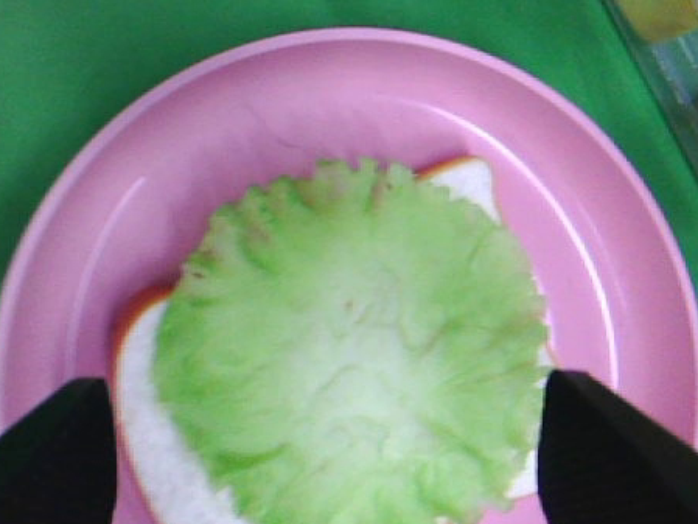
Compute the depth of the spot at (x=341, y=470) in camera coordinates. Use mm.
221 mm.
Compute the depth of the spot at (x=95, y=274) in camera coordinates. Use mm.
217 mm.
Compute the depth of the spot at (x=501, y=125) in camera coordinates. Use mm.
241 mm.
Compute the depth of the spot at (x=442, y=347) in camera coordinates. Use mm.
228 mm.
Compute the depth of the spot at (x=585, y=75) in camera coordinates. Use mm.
273 mm.
